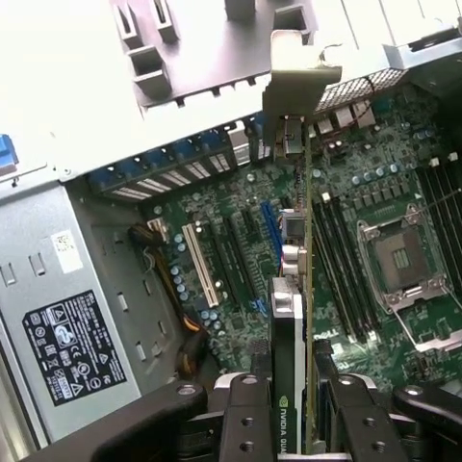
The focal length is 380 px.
**Would the square processor socket at column 400, row 257 make it through a 2.4 centimetres-wide passage? Answer yes or no.**
no

**What's the distance to the square processor socket at column 400, row 257 from the camera position, in cm?**
39.3 centimetres

